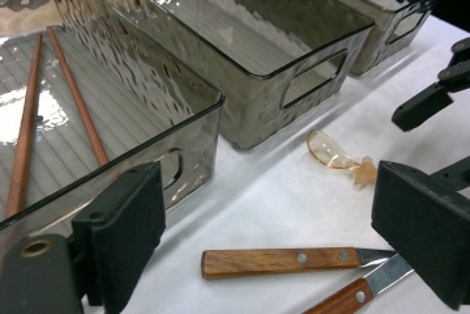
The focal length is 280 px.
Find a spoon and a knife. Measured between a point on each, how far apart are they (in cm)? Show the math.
Spoon: at (328, 153), depth ~ 24.8 cm
Knife: at (225, 263), depth ~ 16.9 cm
Difference in the image plane ~ 10.7 cm
Depth difference = 24.8 - 16.9 = 7.9 cm
Total distance = sqrt(difference in the image plane**2 + depth difference**2) = sqrt(10.7**2 + 7.9**2) = 13.3 cm
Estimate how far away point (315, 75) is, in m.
0.31
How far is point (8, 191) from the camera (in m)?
0.18
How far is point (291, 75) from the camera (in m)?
0.20
